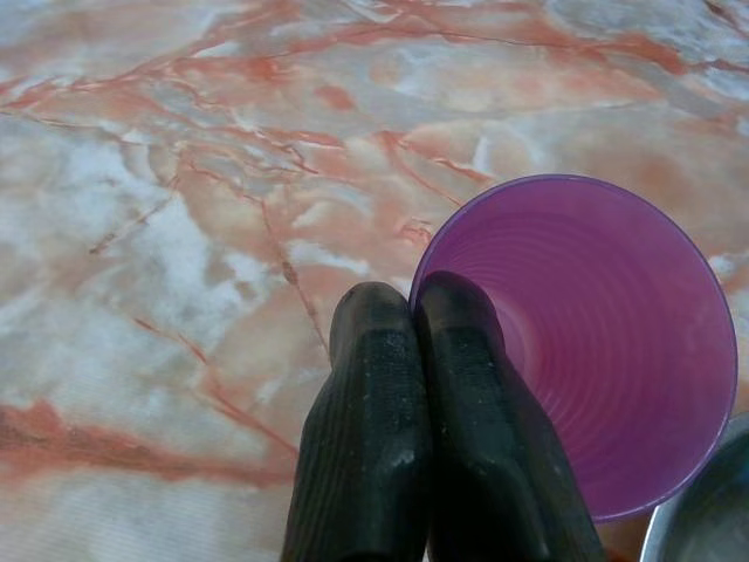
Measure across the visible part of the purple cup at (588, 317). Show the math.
Real size ≈ 7.6 cm
Opposite edges: (483, 194), (708, 457)
Size in pixels = √((708 − 483)² + (457 − 194)²) = 346 px
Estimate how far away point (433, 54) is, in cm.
32.5
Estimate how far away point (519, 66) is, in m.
0.331
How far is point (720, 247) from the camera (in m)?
0.251
